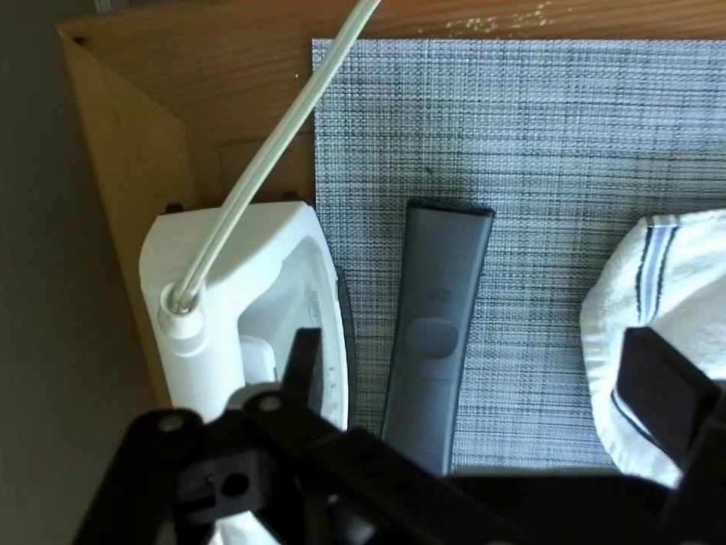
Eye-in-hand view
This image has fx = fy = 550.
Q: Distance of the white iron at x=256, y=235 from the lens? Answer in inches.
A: Around 11.1 inches.
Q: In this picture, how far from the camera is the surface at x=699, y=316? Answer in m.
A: Around 0.341 metres.
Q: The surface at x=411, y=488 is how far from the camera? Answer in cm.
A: Around 8.3 centimetres.
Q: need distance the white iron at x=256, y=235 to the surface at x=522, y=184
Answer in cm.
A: Around 16.7 centimetres.
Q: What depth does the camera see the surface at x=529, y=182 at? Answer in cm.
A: Around 34.1 centimetres.
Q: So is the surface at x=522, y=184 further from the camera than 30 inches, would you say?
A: Nope.
